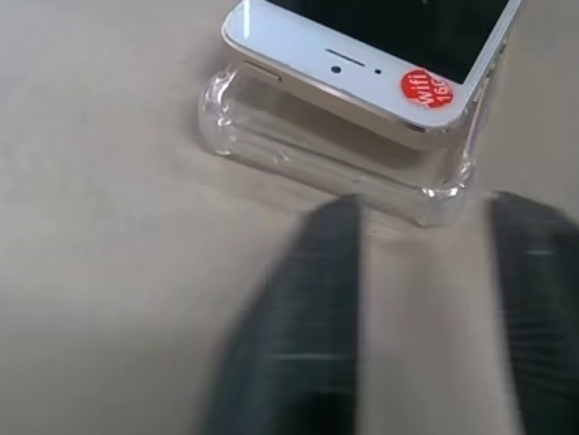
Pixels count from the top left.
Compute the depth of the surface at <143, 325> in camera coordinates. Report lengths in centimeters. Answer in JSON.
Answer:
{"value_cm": 10.0}
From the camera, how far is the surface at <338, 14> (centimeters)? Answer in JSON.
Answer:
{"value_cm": 12.5}
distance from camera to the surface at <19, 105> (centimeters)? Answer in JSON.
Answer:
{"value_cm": 12.6}
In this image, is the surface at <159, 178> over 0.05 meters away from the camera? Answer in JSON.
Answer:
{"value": true}
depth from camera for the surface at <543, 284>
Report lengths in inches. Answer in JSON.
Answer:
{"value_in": 2.7}
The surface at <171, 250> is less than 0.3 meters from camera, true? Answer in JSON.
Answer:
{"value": true}
